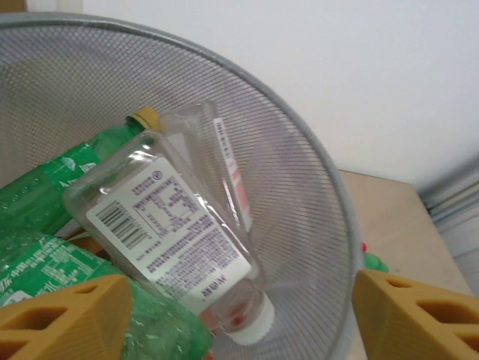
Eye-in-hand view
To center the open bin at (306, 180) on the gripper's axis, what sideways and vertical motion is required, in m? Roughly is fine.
In gripper coordinates, pointing the fingers straight at the open bin at (306, 180) calls for a shift of 0.05 metres right and 0.03 metres down.
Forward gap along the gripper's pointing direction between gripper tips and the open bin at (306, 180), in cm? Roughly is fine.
About 14 centimetres along the axis.
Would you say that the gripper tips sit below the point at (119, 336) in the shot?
No.
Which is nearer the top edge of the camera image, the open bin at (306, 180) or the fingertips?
The open bin at (306, 180) is closer to the top edge than the fingertips.
